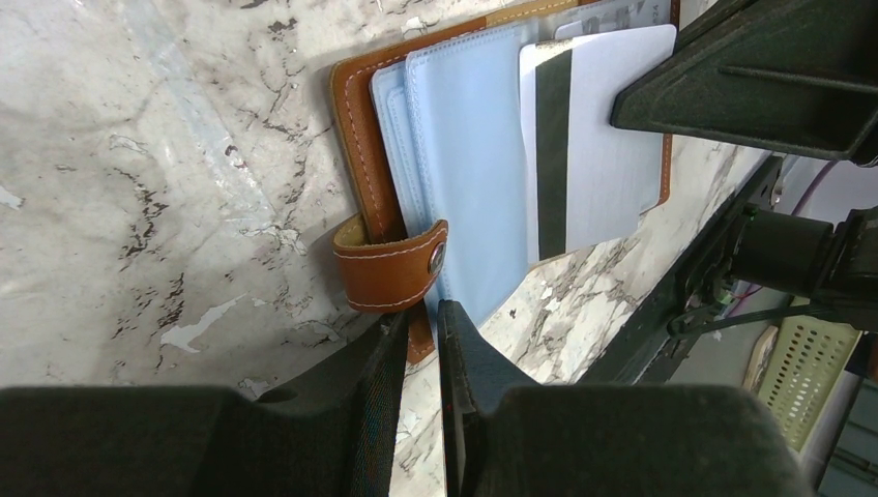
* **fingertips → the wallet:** 2.4 inches.
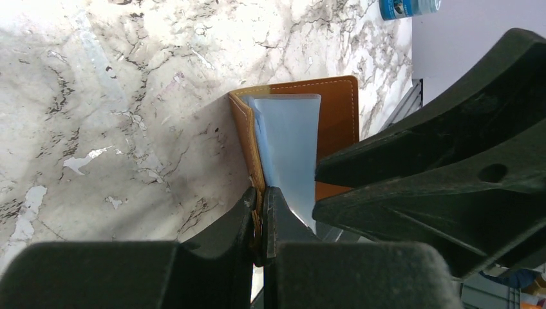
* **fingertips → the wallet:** 3.3 inches.
